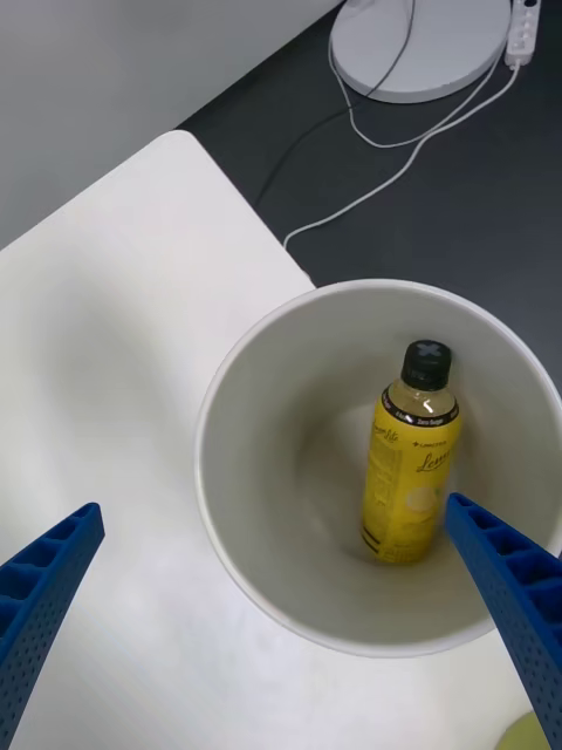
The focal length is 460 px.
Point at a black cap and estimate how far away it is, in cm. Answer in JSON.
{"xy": [422, 366], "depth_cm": 29.8}
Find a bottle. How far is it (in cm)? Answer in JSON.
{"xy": [415, 434], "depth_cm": 30.1}
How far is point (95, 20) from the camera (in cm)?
128.1
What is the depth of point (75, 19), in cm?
125.0
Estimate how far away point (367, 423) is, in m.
0.484
